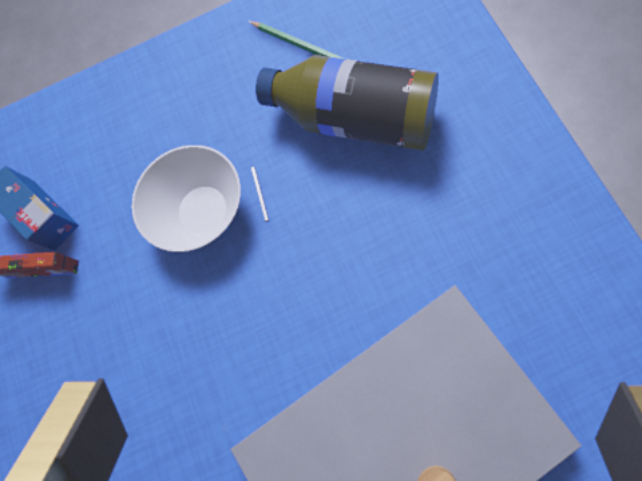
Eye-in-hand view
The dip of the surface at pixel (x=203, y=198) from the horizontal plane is 0°.
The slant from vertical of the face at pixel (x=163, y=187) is 37°.
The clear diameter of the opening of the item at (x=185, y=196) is 8.5 cm.
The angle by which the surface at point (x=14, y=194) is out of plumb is 90°.
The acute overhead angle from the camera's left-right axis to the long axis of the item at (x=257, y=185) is 74°.
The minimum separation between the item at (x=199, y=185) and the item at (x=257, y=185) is 2.0 cm.
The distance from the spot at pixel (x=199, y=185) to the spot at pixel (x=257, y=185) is 5.0 cm.
